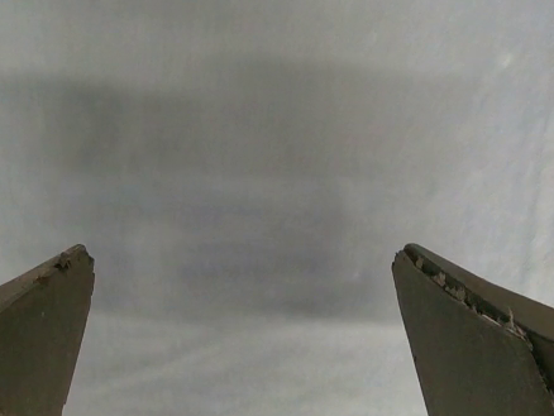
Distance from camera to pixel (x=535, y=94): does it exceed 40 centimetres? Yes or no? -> No.
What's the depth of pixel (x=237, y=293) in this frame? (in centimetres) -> 20.3
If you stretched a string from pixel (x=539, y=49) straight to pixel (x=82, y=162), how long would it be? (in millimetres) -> 167
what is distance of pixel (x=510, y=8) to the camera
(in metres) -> 0.165
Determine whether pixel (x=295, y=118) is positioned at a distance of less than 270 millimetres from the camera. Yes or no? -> Yes.
